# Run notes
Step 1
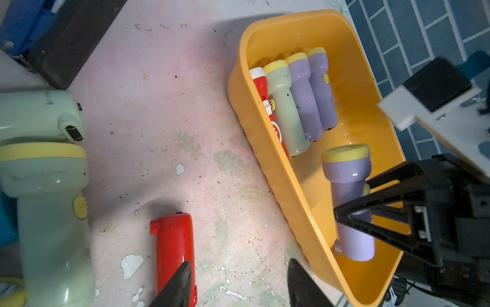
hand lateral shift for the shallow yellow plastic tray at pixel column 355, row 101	Right by 212 millimetres.
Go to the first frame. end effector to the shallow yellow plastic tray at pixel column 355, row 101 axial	266 millimetres.
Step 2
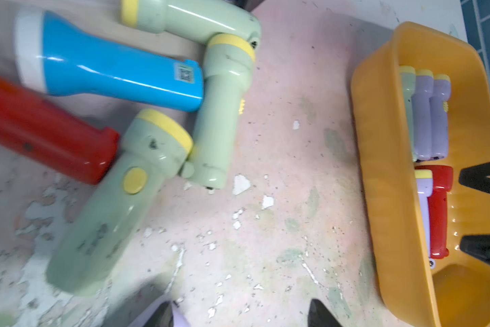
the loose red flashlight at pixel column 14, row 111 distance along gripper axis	69 millimetres.
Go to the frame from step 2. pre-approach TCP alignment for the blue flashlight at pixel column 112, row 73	Left by 88 millimetres / up by 75 millimetres.
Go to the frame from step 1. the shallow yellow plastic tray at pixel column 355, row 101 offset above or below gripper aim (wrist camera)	Up by 42 millimetres.
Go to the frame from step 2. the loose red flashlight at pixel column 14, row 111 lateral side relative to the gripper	Left.
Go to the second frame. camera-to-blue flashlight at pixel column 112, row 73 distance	157 millimetres.
